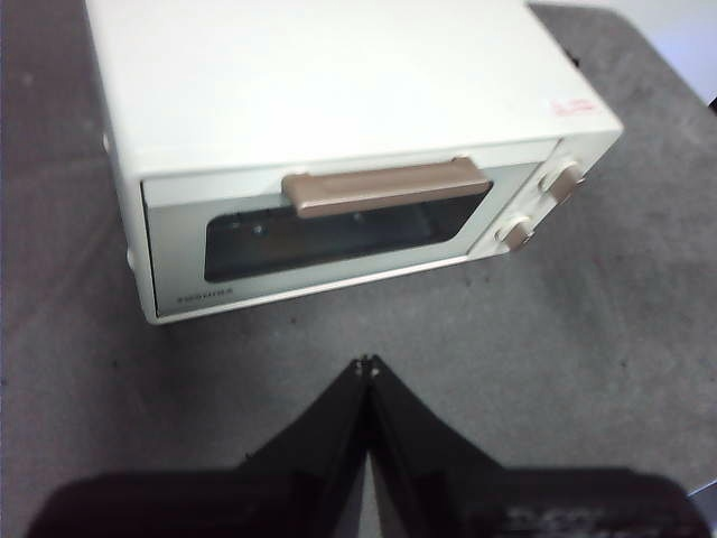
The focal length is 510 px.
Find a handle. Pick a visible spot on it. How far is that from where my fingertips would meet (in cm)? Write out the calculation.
Where the fingertips would meet: pixel (371, 391), depth ≈ 12.3 cm
Handle: pixel (372, 189), depth ≈ 30.3 cm
Ahead = object depth - fingertip depth = 30.3 - 12.3 = 18.0 cm
Right of the fingertips ≈ 0.2 cm
Down from the fingertips ≈ -7.7 cm
Total distance = √(ahead² + right² + down²) = √(18.0² + 0.2² + (-7.7)²) = 19.6 cm
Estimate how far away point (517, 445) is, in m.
0.46
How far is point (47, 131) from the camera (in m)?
0.49
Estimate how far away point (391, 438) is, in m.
0.09
